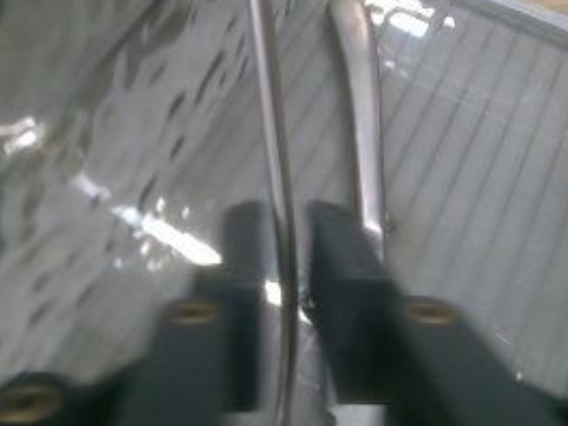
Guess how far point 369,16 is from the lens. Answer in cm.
roughly 19.7 cm
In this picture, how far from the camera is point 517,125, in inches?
roughly 7.5 in
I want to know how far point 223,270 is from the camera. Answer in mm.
roughly 80 mm
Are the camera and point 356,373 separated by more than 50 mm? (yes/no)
yes
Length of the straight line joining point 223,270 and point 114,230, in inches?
roughly 3.6 in
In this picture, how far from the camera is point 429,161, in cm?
roughly 18.2 cm
